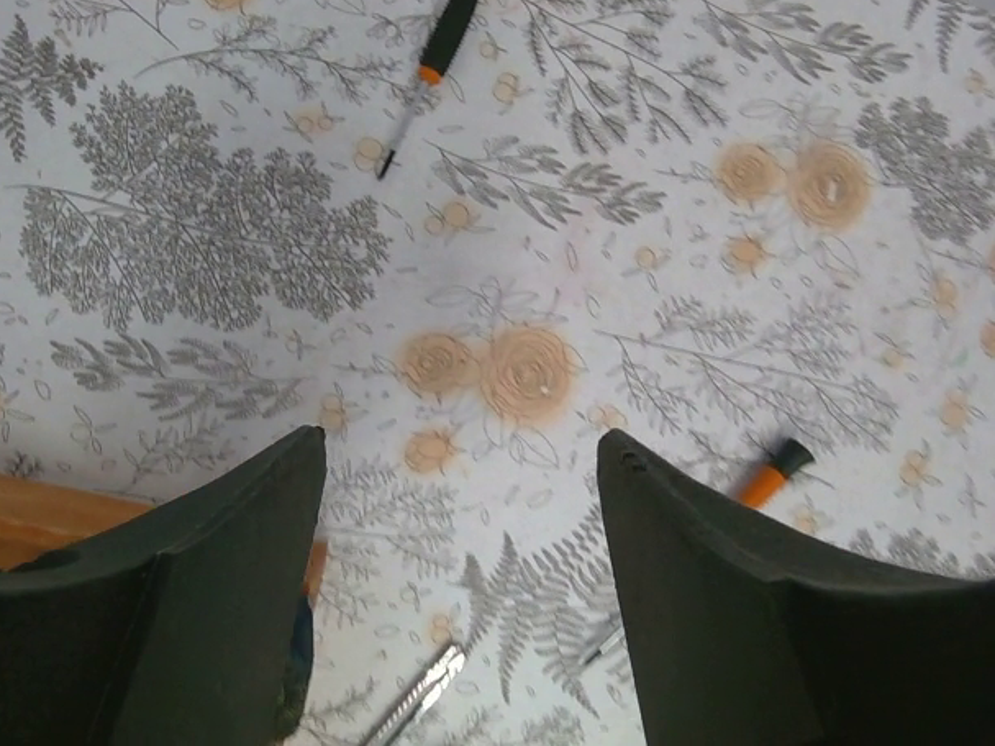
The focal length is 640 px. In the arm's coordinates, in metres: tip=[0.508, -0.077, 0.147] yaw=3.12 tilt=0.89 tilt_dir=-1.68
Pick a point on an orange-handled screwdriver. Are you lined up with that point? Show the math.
Orange-handled screwdriver: pixel (446, 36)
Spot straight below the gripper: (430, 405)
Error right in the image ≈ 0.006 m
Error up in the image ≈ 0.160 m
Image right, in the arm's axes = (cos(yaw), sin(yaw)) = (cos(3.12), sin(3.12)) = (-1.000, 0.022)
Image up, in the arm's axes = (-sin(yaw), cos(yaw)) = (-0.022, -1.000)
Move = error right × image right + error up × image up = 0.006 × (-1.000, 0.022) + 0.160 × (-0.022, -1.000) = (-0.010, -0.160) m
Goal = tip + move = (0.508, -0.077) + (-0.010, -0.160) = (0.498, -0.237) m
Length of the move = √((-0.010)² + (-0.160)²) = 0.160 m
Lined up (within 0.02 m)? 0.160 ≥ 0.02, so no
